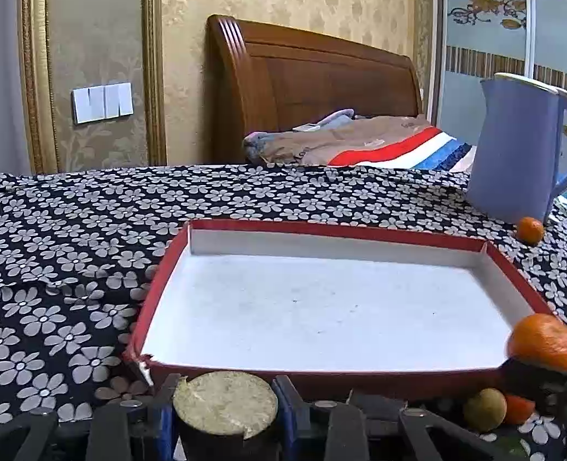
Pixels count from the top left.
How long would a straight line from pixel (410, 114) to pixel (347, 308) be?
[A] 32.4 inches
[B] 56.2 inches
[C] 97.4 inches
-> C
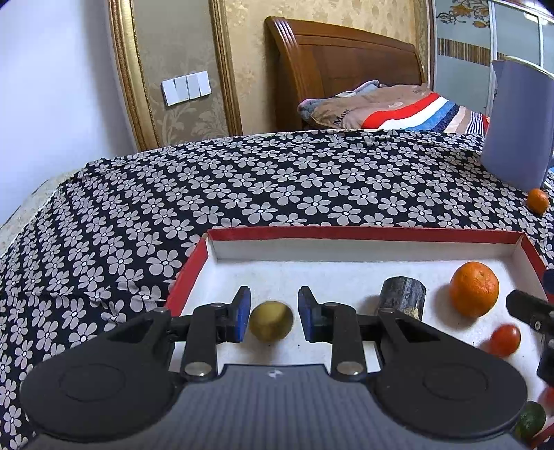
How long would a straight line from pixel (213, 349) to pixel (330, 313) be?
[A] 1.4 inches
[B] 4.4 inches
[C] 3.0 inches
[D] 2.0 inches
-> D
